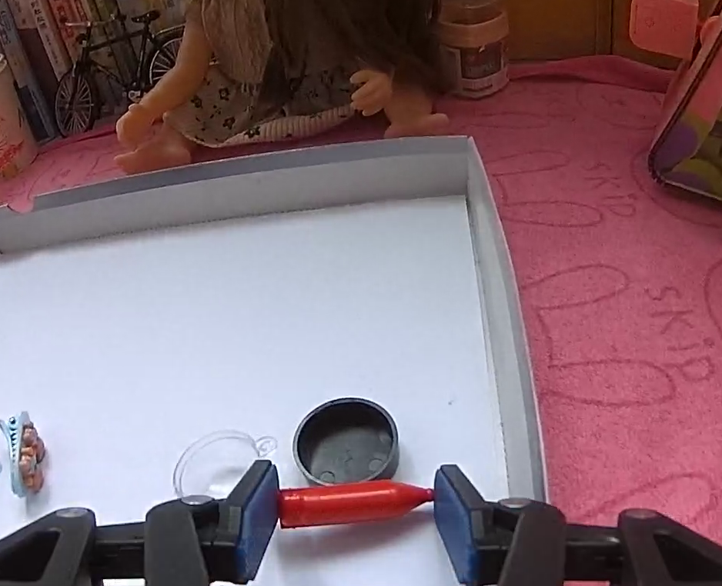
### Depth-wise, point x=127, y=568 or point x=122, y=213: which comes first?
Point x=127, y=568, it seems.

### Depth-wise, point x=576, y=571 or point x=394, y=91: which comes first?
Point x=576, y=571, it seems.

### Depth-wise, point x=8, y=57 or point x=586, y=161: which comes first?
Point x=586, y=161, it seems.

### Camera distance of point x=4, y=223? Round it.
It's about 0.31 meters away.

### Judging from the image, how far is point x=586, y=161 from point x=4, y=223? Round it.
0.35 meters

